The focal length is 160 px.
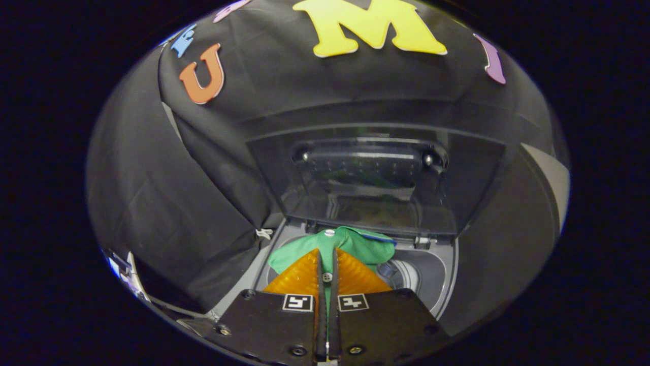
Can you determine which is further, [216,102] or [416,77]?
[216,102]

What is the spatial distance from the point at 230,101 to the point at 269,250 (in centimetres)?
60.8

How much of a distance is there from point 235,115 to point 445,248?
0.80 m

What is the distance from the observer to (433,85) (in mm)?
305

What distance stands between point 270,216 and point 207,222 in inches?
17.03

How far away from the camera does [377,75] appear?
338mm

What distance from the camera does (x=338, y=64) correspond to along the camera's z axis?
32.9cm

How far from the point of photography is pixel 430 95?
0.34 metres

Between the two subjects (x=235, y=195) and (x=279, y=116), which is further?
(x=235, y=195)

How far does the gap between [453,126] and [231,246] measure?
4.173ft

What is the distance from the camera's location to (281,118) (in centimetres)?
50.8

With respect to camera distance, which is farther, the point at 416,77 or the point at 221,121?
the point at 221,121

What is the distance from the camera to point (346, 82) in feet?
1.23

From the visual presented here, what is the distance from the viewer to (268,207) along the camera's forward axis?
3.312 ft

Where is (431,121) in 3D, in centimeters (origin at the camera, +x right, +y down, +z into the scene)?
(32.2, -22.9, 40.2)

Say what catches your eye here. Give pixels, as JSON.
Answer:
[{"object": "booth wall", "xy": [167, 203]}, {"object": "green garment", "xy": [355, 244]}, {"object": "lid hinge", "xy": [424, 240]}]

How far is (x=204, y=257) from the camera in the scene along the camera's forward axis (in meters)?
0.63

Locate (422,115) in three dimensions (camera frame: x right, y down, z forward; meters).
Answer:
(0.284, -0.245, 0.398)
